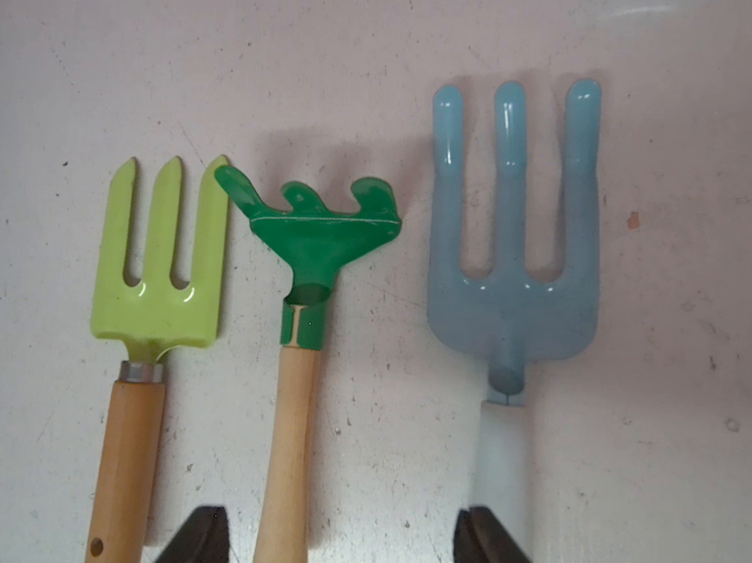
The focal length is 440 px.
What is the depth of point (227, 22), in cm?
22.9
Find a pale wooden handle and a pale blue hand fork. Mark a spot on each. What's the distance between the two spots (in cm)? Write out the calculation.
Pale wooden handle: pixel (133, 421), depth ≈ 19.6 cm
Pale blue hand fork: pixel (508, 318), depth ≈ 17.2 cm
Gap in the image plane ≈ 16.5 cm
Depth gap = 19.6 - 17.2 = 2.4 cm
Distance = sqrt(gap in the image plane^2 + depth gap^2) = sqrt(16.5^2 + 2.4^2) = 16.7 cm
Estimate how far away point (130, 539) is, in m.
0.192
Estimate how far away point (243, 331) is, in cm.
20.9
